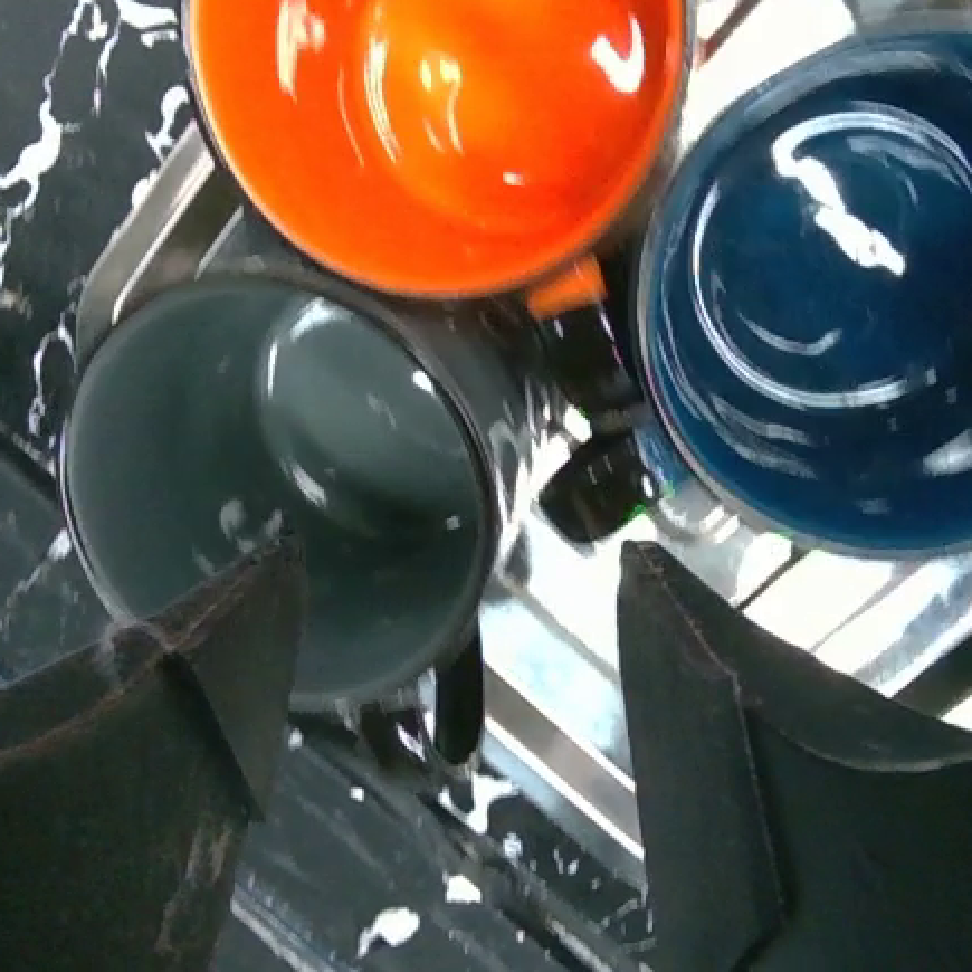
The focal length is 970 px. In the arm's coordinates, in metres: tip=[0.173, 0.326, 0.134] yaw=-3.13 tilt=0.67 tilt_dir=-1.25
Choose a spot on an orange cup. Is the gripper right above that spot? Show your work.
Orange cup: pixel (441, 43)
Spot straight below the gripper: (492, 508)
Gap right in the image ≈ -0.029 m
Gap up in the image ≈ 0.090 m
Image right, in the arm's axes = (cos(yaw), sin(yaw)) = (cos(-3.13), sin(-3.13)) = (-1.000, -0.012)
Image up, in the arm's axes = (-sin(yaw), cos(yaw)) = (0.012, -1.000)
Move = gap right · image right + gap up · image up = -0.029 · (-1.000, -0.012) + 0.090 · (0.012, -1.000) = (0.030, -0.090) m
Goal = tip + move = (0.173, 0.326) + (0.030, -0.090) = (0.203, 0.236) m
Length of the move = √(0.030² + (-0.090)²) = 0.095 m
Lined up (within 0.02 m)? 0.095 ≥ 0.02, so no
